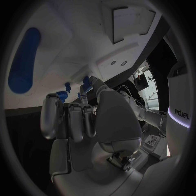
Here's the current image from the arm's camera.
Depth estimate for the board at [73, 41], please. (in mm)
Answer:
~51mm
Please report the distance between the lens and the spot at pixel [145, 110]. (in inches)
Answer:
~16.2in
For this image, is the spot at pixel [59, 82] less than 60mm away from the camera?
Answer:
No
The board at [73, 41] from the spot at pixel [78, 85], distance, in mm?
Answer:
~131mm
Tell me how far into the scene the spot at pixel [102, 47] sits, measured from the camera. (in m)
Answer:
~0.079m
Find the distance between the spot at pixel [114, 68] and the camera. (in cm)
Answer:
~15.9cm
